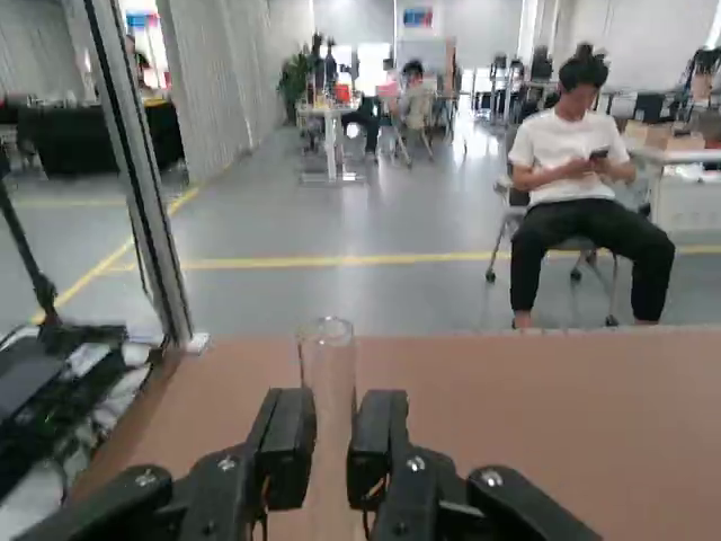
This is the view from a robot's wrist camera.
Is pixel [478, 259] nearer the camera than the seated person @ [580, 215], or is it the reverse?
The seated person @ [580, 215].

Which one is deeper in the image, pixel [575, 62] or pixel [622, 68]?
Pixel [622, 68].

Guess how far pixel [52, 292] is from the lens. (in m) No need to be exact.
Approx. 0.8m.

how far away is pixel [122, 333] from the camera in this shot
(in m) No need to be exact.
Approx. 0.7m.

